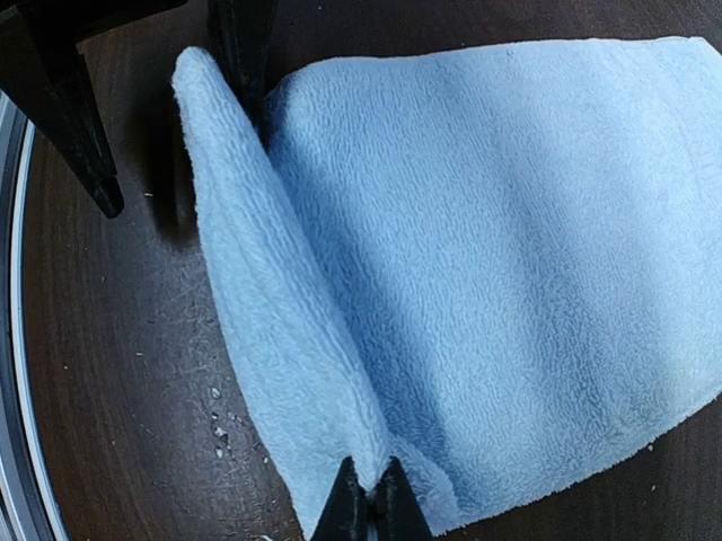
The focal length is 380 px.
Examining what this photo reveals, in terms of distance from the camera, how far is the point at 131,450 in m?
0.122

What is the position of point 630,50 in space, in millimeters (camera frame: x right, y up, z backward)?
(132, 109, -138)

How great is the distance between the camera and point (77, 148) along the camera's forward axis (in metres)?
0.088

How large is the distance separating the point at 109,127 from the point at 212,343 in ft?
0.380

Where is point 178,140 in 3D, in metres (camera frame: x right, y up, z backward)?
(-0.080, 0.054, -0.143)

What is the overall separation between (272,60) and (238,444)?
15.8cm

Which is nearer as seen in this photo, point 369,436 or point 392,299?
point 369,436

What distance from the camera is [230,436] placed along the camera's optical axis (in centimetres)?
12.4

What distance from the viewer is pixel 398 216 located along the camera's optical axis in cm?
12.4

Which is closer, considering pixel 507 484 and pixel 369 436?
pixel 369 436

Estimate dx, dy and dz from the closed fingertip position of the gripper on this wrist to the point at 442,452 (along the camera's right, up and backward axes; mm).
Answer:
(22, -4, -18)

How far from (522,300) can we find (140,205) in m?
0.151

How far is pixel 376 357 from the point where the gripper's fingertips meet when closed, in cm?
3.6

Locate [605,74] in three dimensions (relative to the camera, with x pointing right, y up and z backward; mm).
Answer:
(108, 87, -134)

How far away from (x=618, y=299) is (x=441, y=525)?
3.96 inches

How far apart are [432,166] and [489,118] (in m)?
0.031

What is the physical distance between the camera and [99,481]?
11.9cm

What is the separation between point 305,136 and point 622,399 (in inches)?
5.77

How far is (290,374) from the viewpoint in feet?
0.341

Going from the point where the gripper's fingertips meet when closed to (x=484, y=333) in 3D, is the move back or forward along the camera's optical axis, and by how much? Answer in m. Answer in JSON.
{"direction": "forward", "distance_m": 0.025}

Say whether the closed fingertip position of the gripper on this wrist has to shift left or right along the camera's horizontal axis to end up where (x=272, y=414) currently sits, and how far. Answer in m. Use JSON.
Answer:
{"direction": "left", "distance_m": 0.030}

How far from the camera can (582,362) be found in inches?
4.54

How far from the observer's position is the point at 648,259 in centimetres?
12.1

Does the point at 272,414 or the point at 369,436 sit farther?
the point at 272,414

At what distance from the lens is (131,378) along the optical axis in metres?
0.127
